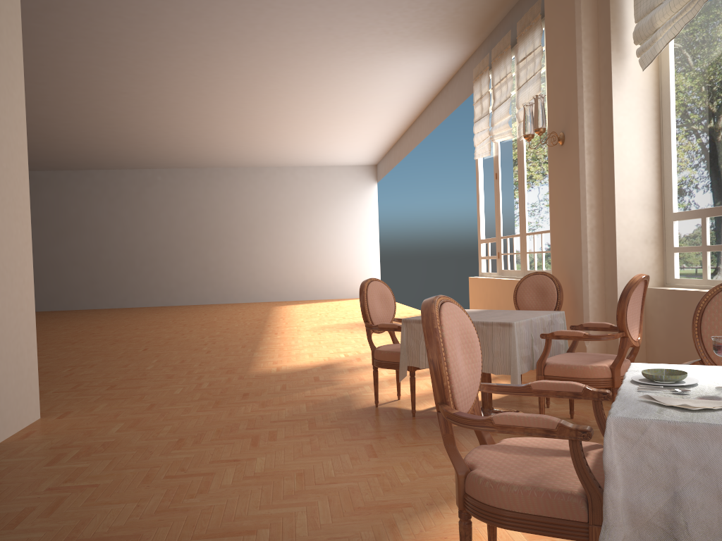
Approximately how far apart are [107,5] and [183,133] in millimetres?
6720

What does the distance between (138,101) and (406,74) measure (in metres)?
4.71

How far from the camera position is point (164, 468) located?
129 inches

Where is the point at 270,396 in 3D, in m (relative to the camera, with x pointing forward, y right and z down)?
(5.00, -0.73, 0.95)

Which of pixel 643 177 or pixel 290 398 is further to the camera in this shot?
pixel 290 398

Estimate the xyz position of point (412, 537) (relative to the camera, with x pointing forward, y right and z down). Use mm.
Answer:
(2364, 193, 980)

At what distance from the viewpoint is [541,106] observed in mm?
4666

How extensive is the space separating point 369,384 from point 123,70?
21.5ft

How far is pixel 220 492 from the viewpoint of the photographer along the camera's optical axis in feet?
9.53

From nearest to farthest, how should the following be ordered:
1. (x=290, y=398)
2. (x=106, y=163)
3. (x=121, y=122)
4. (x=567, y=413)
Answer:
(x=567, y=413) → (x=290, y=398) → (x=121, y=122) → (x=106, y=163)

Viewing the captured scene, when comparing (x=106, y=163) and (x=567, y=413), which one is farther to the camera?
(x=106, y=163)

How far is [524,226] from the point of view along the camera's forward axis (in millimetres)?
7015

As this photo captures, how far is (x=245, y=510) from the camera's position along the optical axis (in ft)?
8.80

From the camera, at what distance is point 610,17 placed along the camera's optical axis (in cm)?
435

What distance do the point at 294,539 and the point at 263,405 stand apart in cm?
238

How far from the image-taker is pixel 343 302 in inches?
669

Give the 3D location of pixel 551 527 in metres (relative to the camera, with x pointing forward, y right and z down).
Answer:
(1.63, 0.50, 0.65)

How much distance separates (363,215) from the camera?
1886 centimetres

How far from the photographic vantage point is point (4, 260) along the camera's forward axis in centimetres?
407

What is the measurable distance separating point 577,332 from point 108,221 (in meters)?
17.0

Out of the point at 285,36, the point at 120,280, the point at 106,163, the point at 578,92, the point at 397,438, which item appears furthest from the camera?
the point at 120,280

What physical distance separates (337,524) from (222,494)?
0.67 m

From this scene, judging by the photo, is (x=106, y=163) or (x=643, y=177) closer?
(x=643, y=177)
